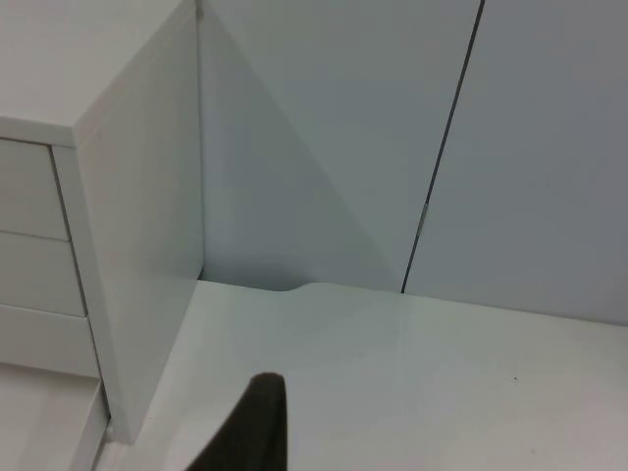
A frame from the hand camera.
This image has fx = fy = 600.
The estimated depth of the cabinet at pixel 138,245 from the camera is 19.3 inches.
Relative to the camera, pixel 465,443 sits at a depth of 23.7 inches.
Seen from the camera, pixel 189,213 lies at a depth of 25.2 inches.
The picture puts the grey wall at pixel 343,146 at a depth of 24.8 inches.
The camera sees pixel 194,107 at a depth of 23.5 inches.
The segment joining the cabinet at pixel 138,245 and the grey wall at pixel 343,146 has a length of 9.7 inches.
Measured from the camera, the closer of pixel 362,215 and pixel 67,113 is pixel 67,113.
